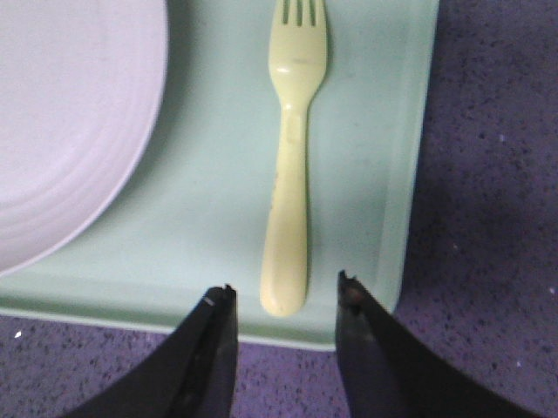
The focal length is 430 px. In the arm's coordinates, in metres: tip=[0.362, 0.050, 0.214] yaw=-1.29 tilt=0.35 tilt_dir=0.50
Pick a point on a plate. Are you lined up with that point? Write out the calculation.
Plate: pixel (84, 63)
Where the gripper would land: (300, 262)
Gap right in the image ≈ -0.100 m
Gap up in the image ≈ 0.098 m
Image right, in the arm's axes = (cos(yaw), sin(yaw)) = (cos(-1.29), sin(-1.29)) = (0.277, -0.961)
Image up, in the arm's axes = (-sin(yaw), cos(yaw)) = (0.961, 0.277)
Move = gap right × image right + gap up × image up = -0.100 × (0.277, -0.961) + 0.098 × (0.961, 0.277) = (0.066, 0.123) m
Target = tip + move = (0.362, 0.050) + (0.066, 0.123) = (0.428, 0.173) m
Distance to move = √(0.066² + 0.123²) = 0.140 m
Lined up (within 0.02 m)? 0.140 ≥ 0.02, so no
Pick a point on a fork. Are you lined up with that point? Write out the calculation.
Fork: pixel (299, 34)
Where the gripper would land: (300, 262)
Gap right in the image ≈ 0.002 m
Gap up in the image ≈ 0.105 m
Image right, in the arm's axes = (cos(yaw), sin(yaw)) = (cos(-1.29), sin(-1.29)) = (0.277, -0.961)
Image up, in the arm's axes = (-sin(yaw), cos(yaw)) = (0.961, 0.277)
Move = gap right × image right + gap up × image up = 0.002 × (0.277, -0.961) + 0.105 × (0.961, 0.277) = (0.101, 0.027) m
Target = tip + move = (0.362, 0.050) + (0.101, 0.027) = (0.463, 0.077) m
Distance to move = √(0.101² + 0.027²) = 0.105 m
Lined up (within 0.02 m)? 0.105 ≥ 0.02, so no
